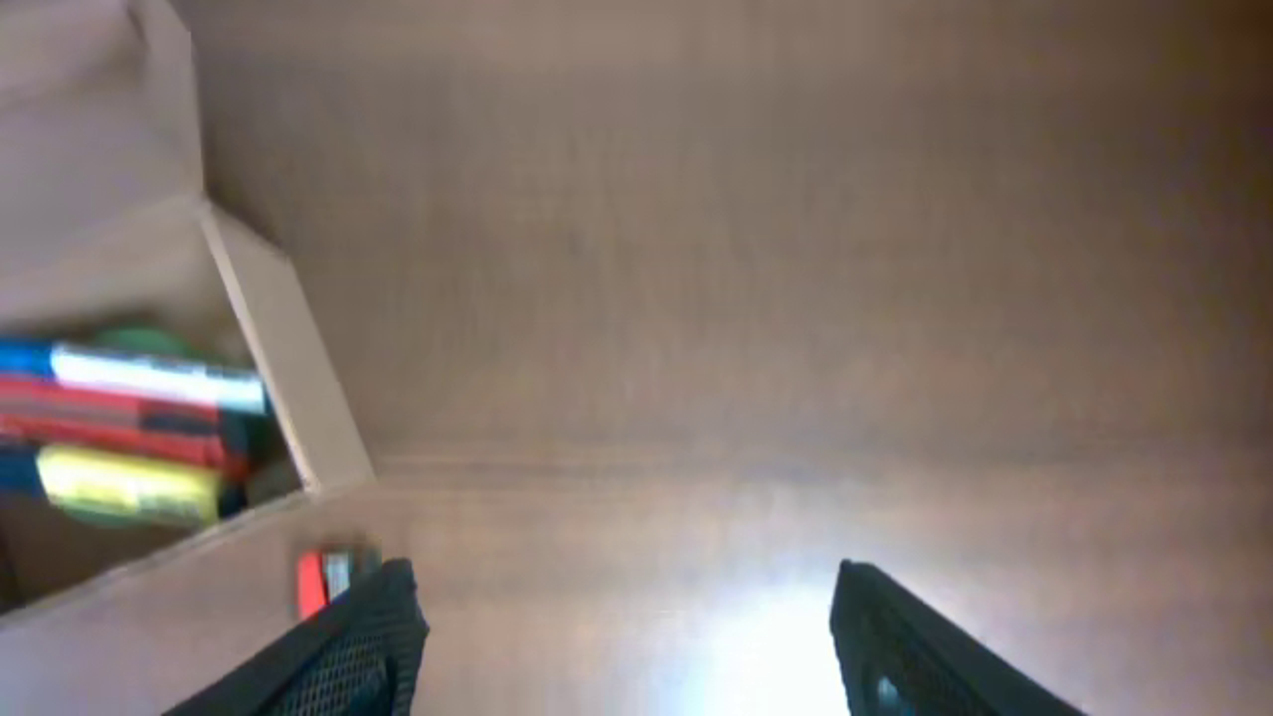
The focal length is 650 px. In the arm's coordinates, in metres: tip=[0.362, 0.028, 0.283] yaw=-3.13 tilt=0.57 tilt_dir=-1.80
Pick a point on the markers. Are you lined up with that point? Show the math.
Markers: pixel (122, 422)
Where the gripper would land: (558, 472)
Error right in the image ≈ -0.210 m
Error up in the image ≈ 0.025 m
Image right, in the arm's axes = (cos(yaw), sin(yaw)) = (cos(-3.13), sin(-3.13)) = (-1.000, -0.012)
Image up, in the arm's axes = (-sin(yaw), cos(yaw)) = (0.012, -1.000)
Move = error right × image right + error up × image up = -0.210 × (-1.000, -0.012) + 0.025 × (0.012, -1.000) = (0.210, -0.022) m
New position = tip + move = (0.362, 0.028) + (0.210, -0.022) = (0.572, 0.006) m
Distance to move = √(0.210² + (-0.022)²) = 0.211 m
Lined up (within 0.02 m)? 0.211 ≥ 0.02, so no
